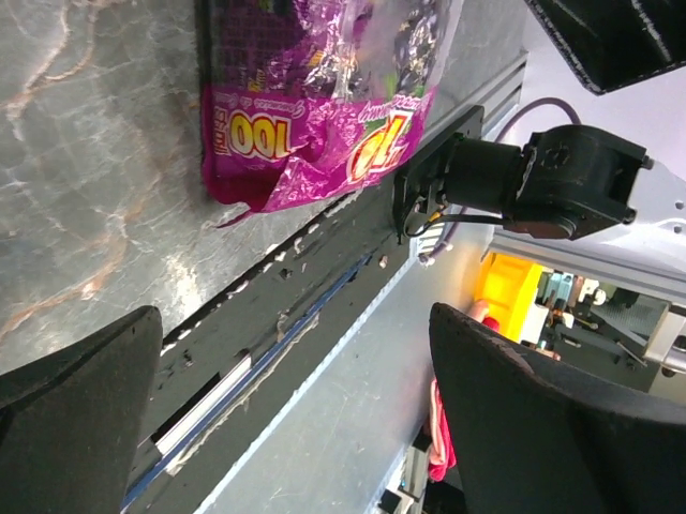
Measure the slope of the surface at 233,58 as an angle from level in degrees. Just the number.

86

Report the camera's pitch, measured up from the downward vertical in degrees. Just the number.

64

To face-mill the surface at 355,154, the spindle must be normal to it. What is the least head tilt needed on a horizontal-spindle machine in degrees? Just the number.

76

